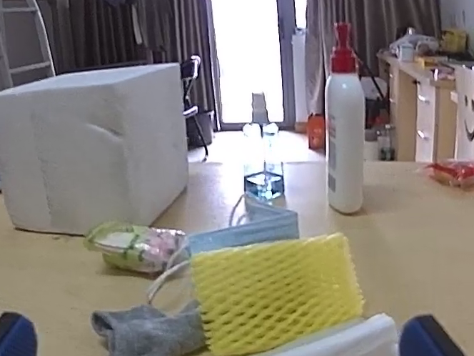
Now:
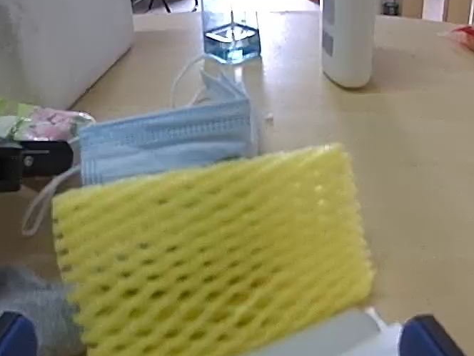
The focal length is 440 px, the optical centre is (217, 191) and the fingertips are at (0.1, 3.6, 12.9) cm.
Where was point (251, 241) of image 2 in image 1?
[298, 280]
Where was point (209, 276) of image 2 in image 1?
[276, 297]
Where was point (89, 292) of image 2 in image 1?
[213, 302]
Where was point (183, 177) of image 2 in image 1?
[262, 246]
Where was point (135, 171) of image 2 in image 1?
[235, 246]
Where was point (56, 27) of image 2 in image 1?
[148, 167]
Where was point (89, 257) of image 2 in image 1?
[214, 284]
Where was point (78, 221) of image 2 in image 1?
[207, 271]
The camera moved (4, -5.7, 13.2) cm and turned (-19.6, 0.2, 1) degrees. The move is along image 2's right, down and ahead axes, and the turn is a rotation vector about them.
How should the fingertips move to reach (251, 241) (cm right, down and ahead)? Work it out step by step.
Match in image 1: (298, 280)
Lens distortion: small
With the camera's turn undone = (298, 280) rotated by (19.6, -0.2, -1) degrees = (296, 126)
Disparity in y = 126 - 241 = -115 px
Pixels from centre = 126 - 191 = -65 px
Depth = (focal length * move down - pixels from centre * move ahead) / disparity = (440 * (-5.7) - (-65) * 13.2) / (-115) = (-2508 - (-858)) / (-115) = -1650 / (-115) = 14.3 cm
Right of the camera = (x - centre x) * depth / focal length = (251 - 217) * 14.3 / 440 = 1.1 cm
Down from the camera = (y - centre y) * depth / focal length = (241 - 191) * 14.3 / 440 = 1.6 cm
From the fingertips = (right, down, depth) - fingertips = (1.1, 1.6, 14.3) - (0.1, 3.6, 12.9) = (1.0, -2.0, 1.4) cm
Would closing now pinch that exact spot? no
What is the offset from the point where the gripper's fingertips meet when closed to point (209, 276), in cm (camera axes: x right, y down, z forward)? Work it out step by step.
Match in image 1: (276, 297)
Lens distortion: small
With the camera's turn undone = (276, 297) rotated by (19.6, -0.2, -1) degrees = (274, 143)
Disparity in y = 143 - 276 = -133 px
Pixels from centre = 143 - 191 = -48 px
Depth = (focal length * move down - pixels from centre * move ahead) / disparity = (440 * (-5.7) - (-48) * 13.2) / (-133) = (-2508 - (-633.6)) / (-133) = -1874.4 / (-133) = 14.1 cm
Right of the camera = (x - centre x) * depth / focal length = (209 - 217) * 14.1 / 440 = -0.3 cm
Down from the camera = (y - centre y) * depth / focal length = (276 - 191) * 14.1 / 440 = 2.7 cm
From the fingertips = (right, down, depth) - fingertips = (-0.3, 2.7, 14.1) - (0.1, 3.6, 12.9) = (-0.4, -0.9, 1.2) cm
Would closing now pinch that exact spot? maybe
